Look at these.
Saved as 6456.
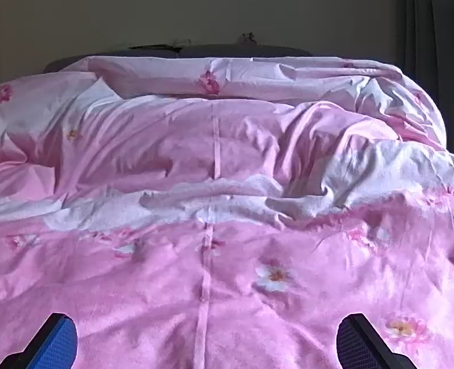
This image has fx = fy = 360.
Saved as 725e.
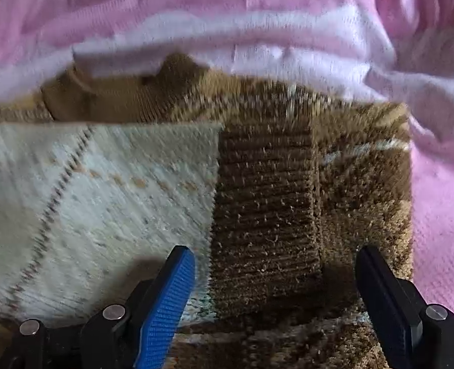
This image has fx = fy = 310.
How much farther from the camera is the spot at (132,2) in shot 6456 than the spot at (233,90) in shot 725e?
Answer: 2.02 meters.
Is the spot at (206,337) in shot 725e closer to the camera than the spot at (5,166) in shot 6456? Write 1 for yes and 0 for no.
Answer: 1
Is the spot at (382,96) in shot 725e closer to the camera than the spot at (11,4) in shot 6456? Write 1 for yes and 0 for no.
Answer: 1
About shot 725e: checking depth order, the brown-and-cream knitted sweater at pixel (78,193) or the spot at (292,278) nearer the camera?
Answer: The spot at (292,278).
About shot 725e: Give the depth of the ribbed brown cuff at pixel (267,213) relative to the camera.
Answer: 0.13 meters.
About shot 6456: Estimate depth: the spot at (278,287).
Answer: 0.47 meters.
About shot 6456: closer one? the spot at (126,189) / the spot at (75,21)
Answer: The spot at (126,189).
